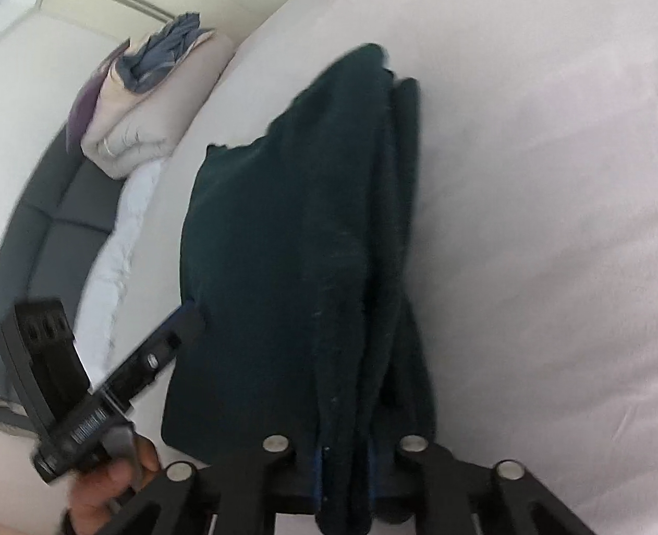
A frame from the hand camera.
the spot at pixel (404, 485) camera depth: 6.1 cm
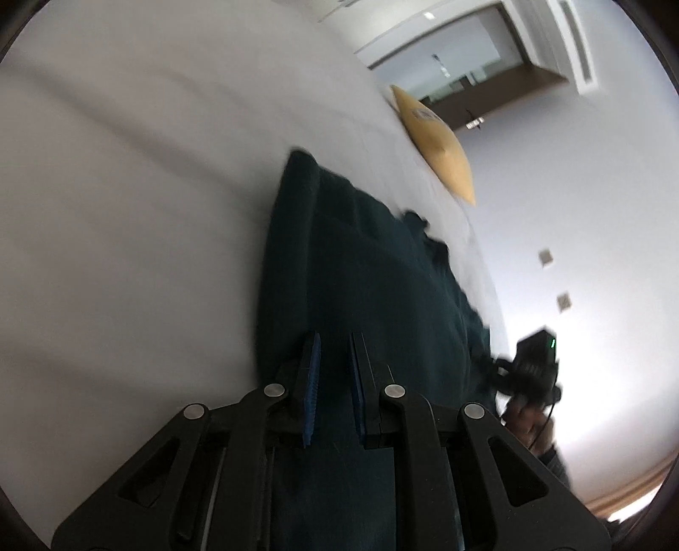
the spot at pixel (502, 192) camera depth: 198.8 cm
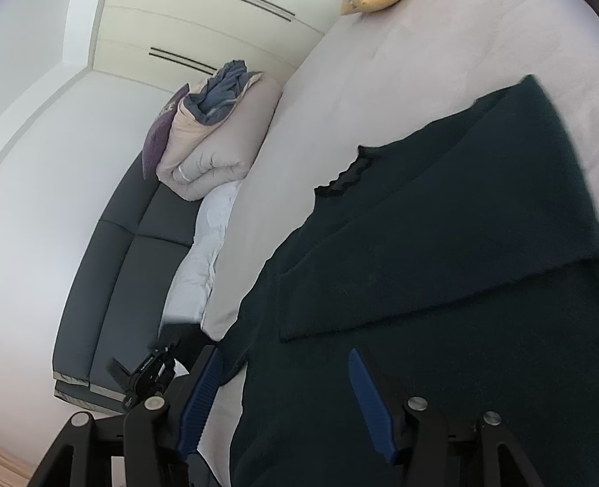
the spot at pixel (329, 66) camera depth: 73.7 cm
